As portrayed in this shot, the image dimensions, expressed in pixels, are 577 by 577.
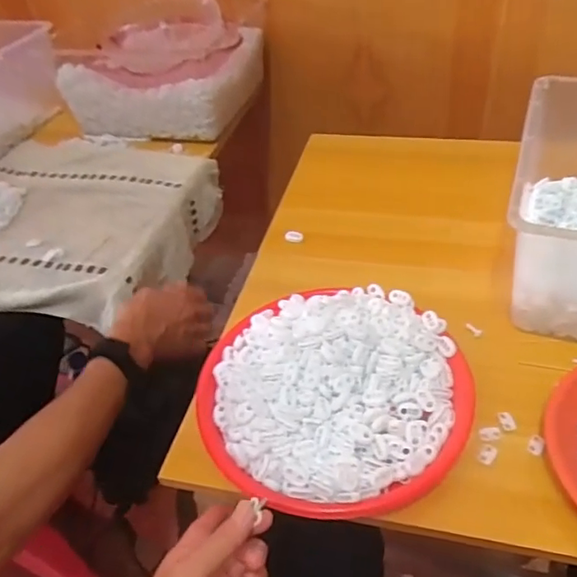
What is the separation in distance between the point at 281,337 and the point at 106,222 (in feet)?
1.08

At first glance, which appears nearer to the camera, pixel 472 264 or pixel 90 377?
pixel 90 377

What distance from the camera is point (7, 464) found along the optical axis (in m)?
0.41

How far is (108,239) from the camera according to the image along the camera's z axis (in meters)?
0.69

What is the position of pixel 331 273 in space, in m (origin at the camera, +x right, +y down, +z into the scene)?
(0.051, -0.017, 0.646)

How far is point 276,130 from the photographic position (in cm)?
108.4

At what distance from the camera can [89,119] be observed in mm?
868

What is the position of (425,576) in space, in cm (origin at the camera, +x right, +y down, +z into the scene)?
(21.4, 44.8, 83.0)

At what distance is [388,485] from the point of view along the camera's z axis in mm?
425

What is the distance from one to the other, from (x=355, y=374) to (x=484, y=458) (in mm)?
129

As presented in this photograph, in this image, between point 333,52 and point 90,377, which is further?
point 333,52

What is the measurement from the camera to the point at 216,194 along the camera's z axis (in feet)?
2.72

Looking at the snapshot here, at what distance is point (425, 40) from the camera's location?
0.90 metres

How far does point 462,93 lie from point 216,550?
2.756 ft

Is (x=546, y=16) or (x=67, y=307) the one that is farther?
(x=546, y=16)

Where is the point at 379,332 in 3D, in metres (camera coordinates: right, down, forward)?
(0.085, 0.041, 0.506)

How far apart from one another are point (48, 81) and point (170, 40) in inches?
8.33

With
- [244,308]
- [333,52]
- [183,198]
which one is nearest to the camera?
[244,308]

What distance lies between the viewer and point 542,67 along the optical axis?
0.87 m

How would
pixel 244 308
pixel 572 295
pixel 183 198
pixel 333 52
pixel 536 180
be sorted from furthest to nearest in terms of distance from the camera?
pixel 333 52 → pixel 183 198 → pixel 536 180 → pixel 244 308 → pixel 572 295

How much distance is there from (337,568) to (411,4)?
32.01 inches

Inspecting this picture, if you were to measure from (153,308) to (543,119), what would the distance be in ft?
1.60

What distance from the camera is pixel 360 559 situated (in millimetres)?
544
